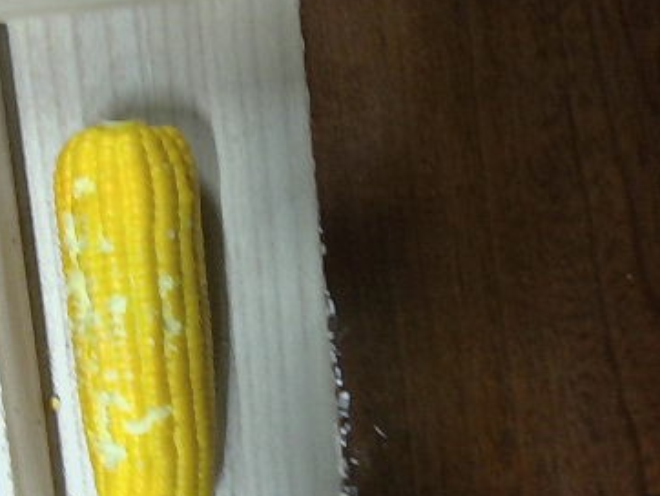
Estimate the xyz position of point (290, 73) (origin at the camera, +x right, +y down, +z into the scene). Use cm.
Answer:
(-1.5, -6.6, 31.8)

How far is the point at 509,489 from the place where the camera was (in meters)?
0.25

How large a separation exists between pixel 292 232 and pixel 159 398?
0.08 metres

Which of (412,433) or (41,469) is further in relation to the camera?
(41,469)

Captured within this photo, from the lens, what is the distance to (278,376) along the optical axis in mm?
332

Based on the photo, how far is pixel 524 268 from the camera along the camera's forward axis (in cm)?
24.4

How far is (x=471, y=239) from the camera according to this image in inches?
9.51

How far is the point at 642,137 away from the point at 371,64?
8.0 centimetres

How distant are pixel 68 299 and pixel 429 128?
0.449ft

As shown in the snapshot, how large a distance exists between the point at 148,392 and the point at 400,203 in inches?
4.34

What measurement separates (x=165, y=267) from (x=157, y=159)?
3.6cm

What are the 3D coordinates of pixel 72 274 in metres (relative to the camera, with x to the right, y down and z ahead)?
(-0.086, 0.009, 0.281)

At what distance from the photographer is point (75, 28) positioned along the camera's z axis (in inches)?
12.33

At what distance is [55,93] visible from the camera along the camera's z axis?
1.035 ft

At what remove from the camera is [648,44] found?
9.41 inches

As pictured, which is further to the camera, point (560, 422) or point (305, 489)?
point (305, 489)

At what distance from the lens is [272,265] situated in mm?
326

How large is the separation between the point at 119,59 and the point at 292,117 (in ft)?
0.23

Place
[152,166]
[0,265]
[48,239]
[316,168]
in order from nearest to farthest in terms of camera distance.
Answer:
[316,168], [152,166], [0,265], [48,239]

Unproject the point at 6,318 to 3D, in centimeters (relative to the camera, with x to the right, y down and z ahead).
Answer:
(-11.5, 2.5, 29.9)

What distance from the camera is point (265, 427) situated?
0.33 metres

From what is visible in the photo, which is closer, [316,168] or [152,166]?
[316,168]

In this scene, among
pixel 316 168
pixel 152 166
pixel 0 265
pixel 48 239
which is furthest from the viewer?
pixel 48 239
